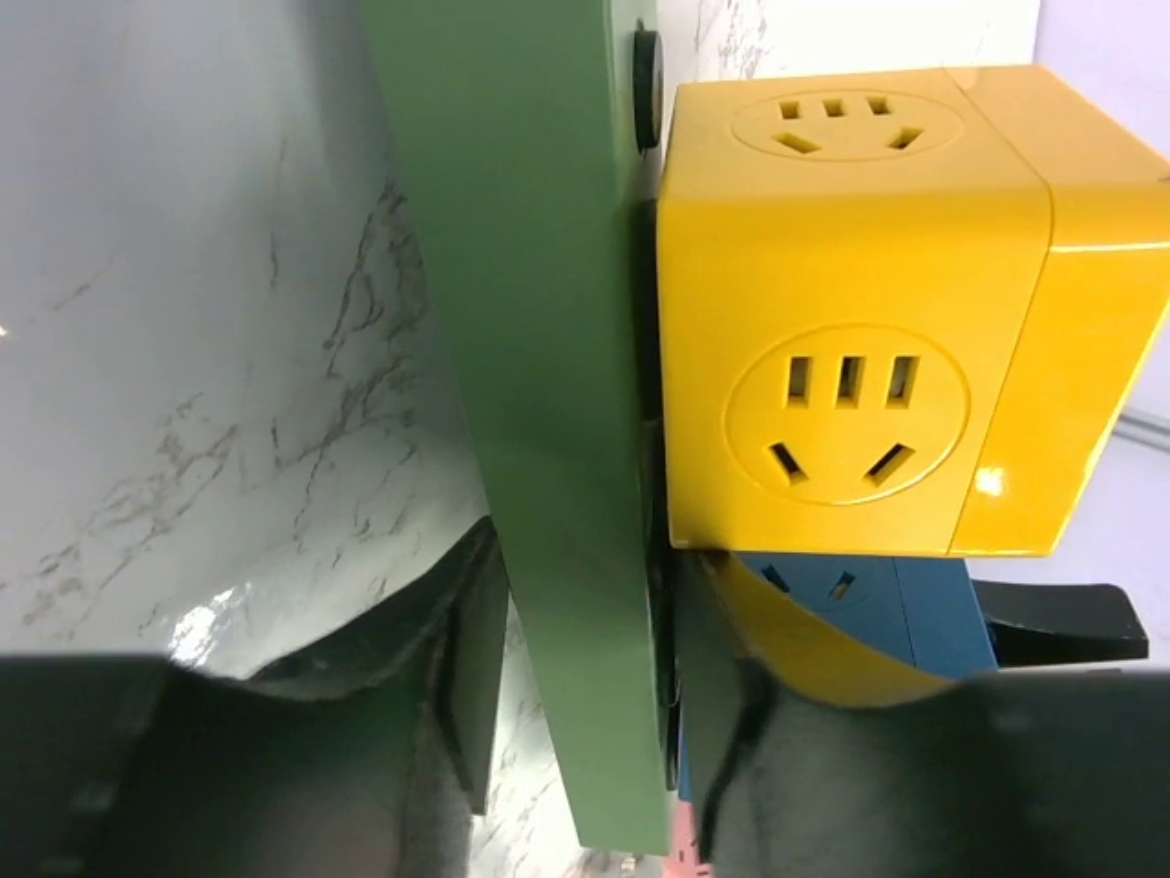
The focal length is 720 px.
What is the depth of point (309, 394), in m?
0.12
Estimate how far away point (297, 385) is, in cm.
11.5
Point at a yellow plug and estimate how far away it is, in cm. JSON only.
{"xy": [916, 264], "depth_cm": 8.1}
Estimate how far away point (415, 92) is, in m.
0.08
